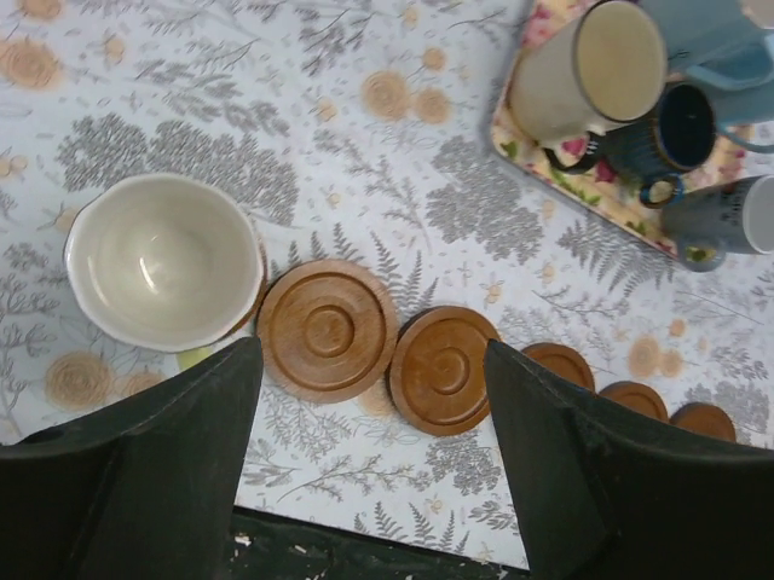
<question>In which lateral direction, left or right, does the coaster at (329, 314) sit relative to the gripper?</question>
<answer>Easy: left.</answer>
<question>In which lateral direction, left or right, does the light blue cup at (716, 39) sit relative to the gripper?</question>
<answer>Easy: right.</answer>
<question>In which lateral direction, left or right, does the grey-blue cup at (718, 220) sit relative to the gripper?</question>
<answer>Easy: right.</answer>
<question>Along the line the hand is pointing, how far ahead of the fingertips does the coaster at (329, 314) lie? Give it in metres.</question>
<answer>Approx. 0.138 m.</answer>
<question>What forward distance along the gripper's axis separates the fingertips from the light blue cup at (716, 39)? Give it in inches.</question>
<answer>Roughly 12.4 in.</answer>
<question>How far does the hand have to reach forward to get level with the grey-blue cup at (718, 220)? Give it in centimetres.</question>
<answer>About 23.6 cm along the axis.</answer>
